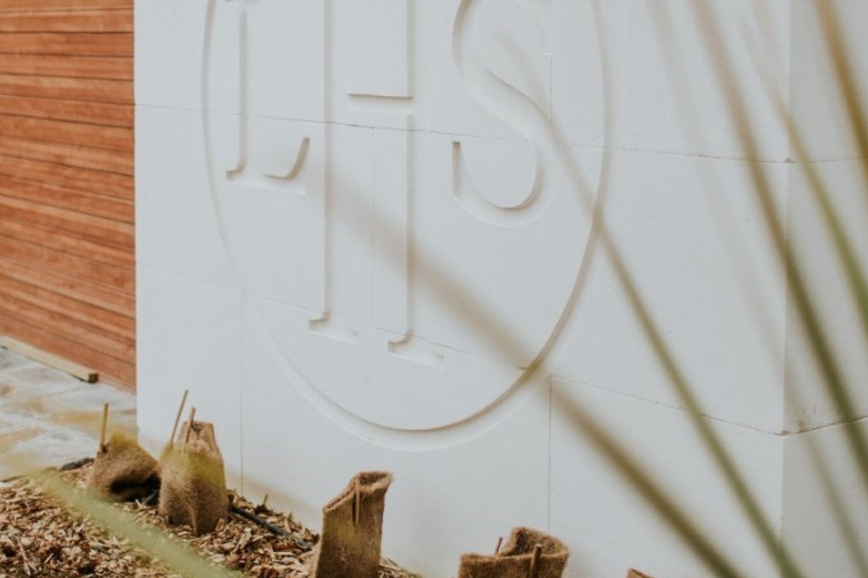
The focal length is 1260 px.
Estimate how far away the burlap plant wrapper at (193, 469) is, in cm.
382.6
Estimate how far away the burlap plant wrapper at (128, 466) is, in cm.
408.6
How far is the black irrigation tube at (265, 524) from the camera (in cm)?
382.2
